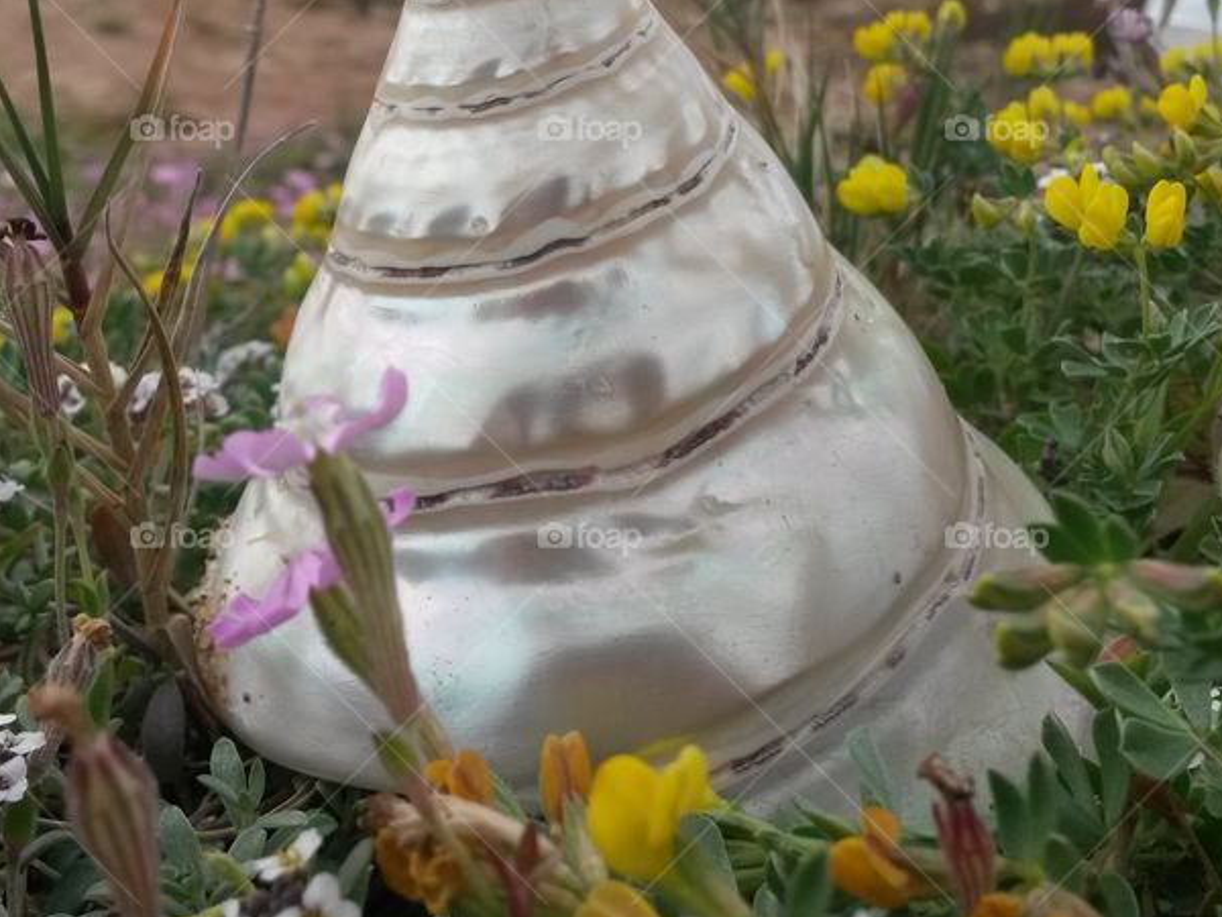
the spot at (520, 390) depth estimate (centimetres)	23.2
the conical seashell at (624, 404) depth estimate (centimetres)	23.2
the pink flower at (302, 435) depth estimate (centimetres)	17.8
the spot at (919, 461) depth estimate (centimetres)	24.0
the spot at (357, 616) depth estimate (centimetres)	18.4
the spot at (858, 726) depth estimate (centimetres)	22.8
